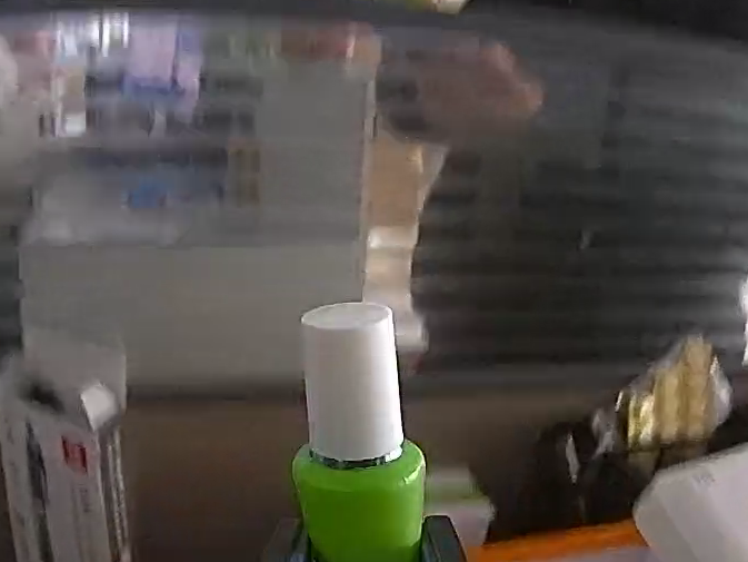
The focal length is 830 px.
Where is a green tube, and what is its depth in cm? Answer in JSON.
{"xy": [360, 514], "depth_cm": 11.9}
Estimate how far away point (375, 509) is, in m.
0.118
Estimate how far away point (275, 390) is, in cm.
47.3
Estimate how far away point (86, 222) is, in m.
0.417
